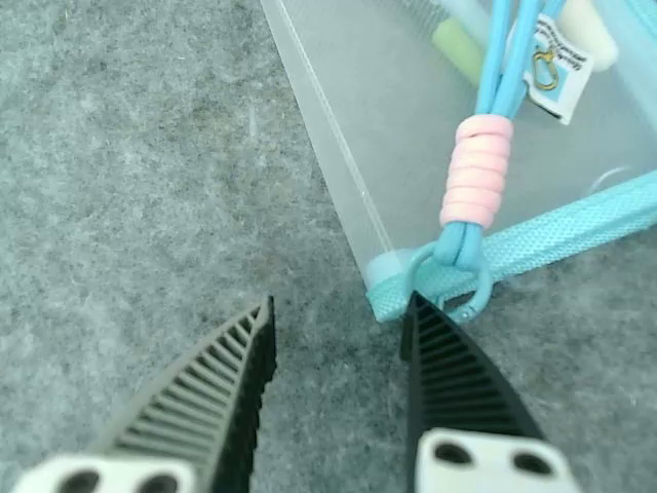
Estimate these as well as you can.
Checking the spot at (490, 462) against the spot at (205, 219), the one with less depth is the spot at (490, 462).
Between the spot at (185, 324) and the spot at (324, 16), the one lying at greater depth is the spot at (324, 16).
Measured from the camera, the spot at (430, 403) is 3.6 inches away.
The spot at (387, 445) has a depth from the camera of 5.5 inches.
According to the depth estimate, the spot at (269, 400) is 5.8 inches from the camera.
